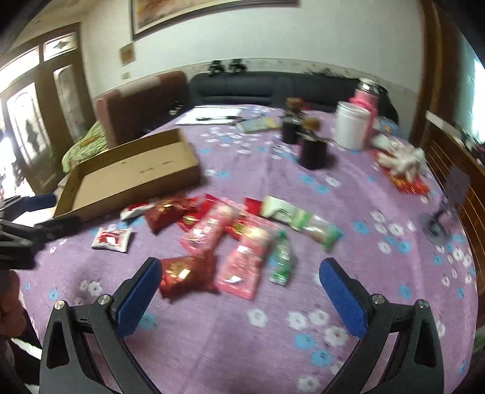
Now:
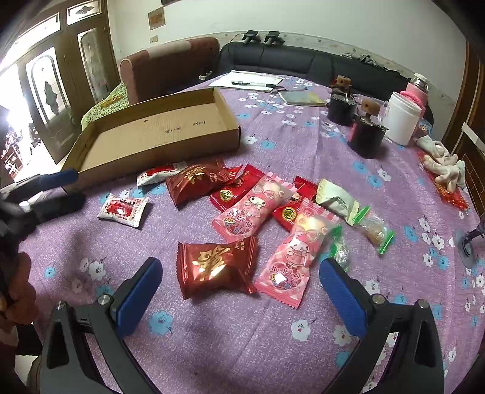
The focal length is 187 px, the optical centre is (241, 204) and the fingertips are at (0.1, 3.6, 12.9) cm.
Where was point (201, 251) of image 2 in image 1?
[172, 263]
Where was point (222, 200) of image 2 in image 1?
[187, 224]
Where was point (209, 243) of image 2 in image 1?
[179, 257]
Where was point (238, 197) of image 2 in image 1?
[199, 220]
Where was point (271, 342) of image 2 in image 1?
[234, 328]
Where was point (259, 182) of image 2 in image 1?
[215, 207]
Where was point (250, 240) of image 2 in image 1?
[208, 251]
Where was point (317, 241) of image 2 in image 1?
[261, 246]
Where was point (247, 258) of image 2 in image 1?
[207, 265]
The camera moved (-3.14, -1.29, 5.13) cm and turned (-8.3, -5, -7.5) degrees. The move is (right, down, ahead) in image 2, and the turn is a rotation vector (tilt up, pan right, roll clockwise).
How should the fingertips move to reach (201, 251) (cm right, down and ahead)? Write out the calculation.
Same point in image 1: (172, 263)
Lens distortion: too large to triangulate
Estimated depth ≈ 14.9 cm
Right of the camera ≈ -3.3 cm
Down from the camera ≈ 4.0 cm
Offset = (right, down, depth) - fingertips = (-3.3, 4.0, 14.9) - (0.1, 3.6, 12.9) = (-3.4, 0.4, 2.0) cm
If I closed now, would that point be between the fingertips? no
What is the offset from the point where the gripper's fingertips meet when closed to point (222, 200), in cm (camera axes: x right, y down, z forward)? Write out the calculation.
Same point in image 1: (187, 224)
Lens distortion: too large to triangulate
Estimated depth ≈ 19.1 cm
Right of the camera = (x - centre x) * depth / focal length = (222 - 241) * 19.1 / 187 = -1.9 cm
Down from the camera = (y - centre y) * depth / focal length = (200 - 204) * 19.1 / 187 = -0.4 cm
Offset = (right, down, depth) - fingertips = (-1.9, -0.4, 19.1) - (0.1, 3.6, 12.9) = (-2.0, -4.0, 6.2) cm
If I closed now, would that point be between the fingertips? no
